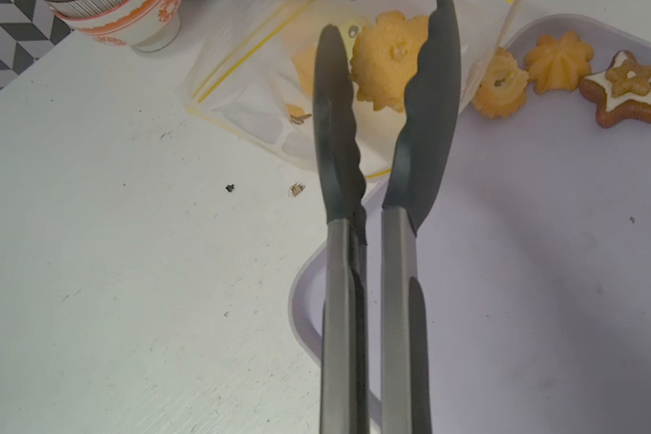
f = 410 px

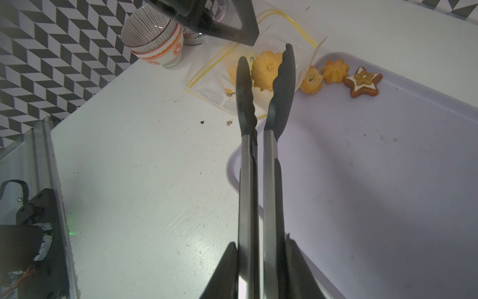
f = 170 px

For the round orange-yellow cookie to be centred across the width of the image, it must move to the left.
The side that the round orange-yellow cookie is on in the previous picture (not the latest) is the right.
